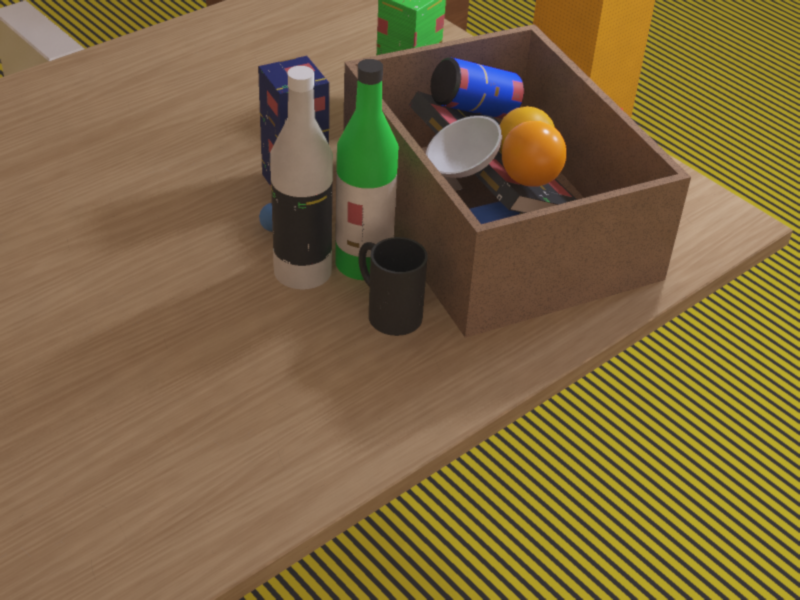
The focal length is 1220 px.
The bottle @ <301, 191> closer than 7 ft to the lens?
Yes
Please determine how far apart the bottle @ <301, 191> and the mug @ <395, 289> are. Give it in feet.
0.5 ft
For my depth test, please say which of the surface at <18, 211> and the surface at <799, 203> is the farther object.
The surface at <799, 203>
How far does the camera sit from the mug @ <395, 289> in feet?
4.8 ft
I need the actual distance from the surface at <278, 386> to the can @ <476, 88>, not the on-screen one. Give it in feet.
1.7 ft
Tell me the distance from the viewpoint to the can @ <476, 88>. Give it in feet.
5.4 ft
